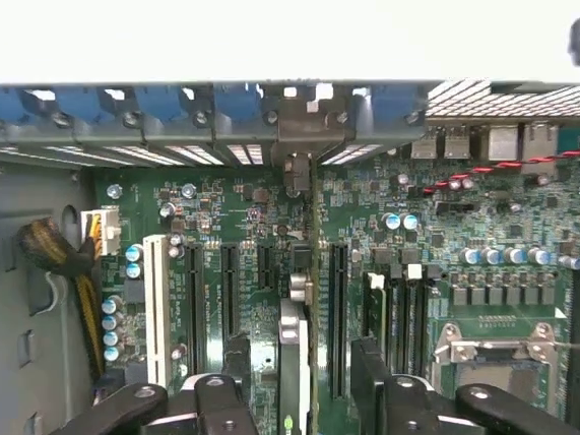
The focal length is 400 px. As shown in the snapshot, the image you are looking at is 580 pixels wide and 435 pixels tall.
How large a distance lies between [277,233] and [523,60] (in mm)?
161

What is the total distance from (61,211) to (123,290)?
5.6cm

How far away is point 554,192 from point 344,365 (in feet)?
0.512

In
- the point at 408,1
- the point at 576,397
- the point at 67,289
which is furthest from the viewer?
the point at 576,397

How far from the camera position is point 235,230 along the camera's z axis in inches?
8.85

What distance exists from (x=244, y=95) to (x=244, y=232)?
130 millimetres

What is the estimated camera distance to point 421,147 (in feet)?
0.696

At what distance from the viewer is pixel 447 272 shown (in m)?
0.232

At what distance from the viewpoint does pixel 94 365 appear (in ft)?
0.721

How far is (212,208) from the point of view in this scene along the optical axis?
0.224 meters

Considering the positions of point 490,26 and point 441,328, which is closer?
point 490,26

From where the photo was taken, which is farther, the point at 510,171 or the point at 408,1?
the point at 510,171

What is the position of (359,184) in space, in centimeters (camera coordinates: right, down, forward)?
(3.9, -1.8, 22.7)

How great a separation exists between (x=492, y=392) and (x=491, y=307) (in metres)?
0.151

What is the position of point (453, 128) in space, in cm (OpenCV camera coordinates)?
(8.5, -4.6, 21.1)

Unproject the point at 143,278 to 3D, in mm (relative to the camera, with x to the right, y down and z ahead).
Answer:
(-82, 34, 220)

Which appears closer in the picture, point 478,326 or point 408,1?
point 408,1

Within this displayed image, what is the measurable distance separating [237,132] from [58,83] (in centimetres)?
5.0

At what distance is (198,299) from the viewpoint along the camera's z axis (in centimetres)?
22.4

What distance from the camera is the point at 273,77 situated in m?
0.076

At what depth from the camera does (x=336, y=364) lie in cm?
22.8

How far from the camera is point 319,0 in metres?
0.075

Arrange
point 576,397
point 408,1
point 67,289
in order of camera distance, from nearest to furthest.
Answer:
point 408,1
point 67,289
point 576,397
